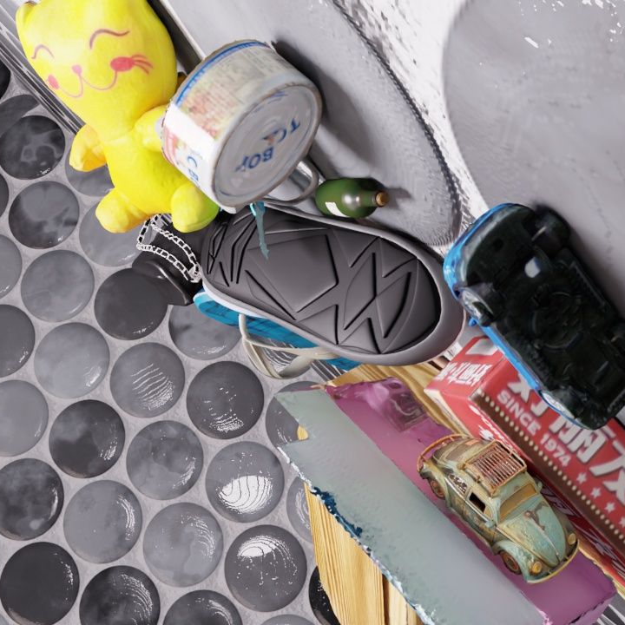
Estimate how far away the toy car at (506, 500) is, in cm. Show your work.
Edges: (439, 439), (565, 567)
Actual size parallel to the image plane ≈ 10.8 cm
Apparent size = sqrt((565 - 439)^2 + (567 - 439)^2) = 180 px
Focal length ≈ 800 px
Distance = focal length * actual size / apparent size = 800 * 10.8 / 180 = 48.0 cm
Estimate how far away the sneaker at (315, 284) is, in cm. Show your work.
Edges: (205, 237), (461, 329)
Actual size parallel to the image plane ≈ 21.2 cm
Apparent size = sqrt((461 - 205)^2 + (329 - 237)^2) = 272 px
Distance = focal length * actual size / apparent size = 800 * 21.2 / 272 = 62.4 cm
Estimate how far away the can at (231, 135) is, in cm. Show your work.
Edges: (291, 64), (190, 180)
Actual size parallel to the image plane ≈ 8.5 cm
Apparent size = sqrt((291 - 190)^2 + (180 - 64)^2) = 154 px
Distance = focal length * actual size / apparent size = 800 * 8.5 / 154 = 44.2 cm
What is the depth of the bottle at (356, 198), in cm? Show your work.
Edges: (314, 197), (389, 199)
Actual size parallel to the image plane ≈ 4.8 cm
Apparent size = sqrt((389 - 314)^2 + (199 - 197)^2) = 75 px
Distance = focal length * actual size / apparent size = 800 * 4.8 / 75 = 51.2 cm
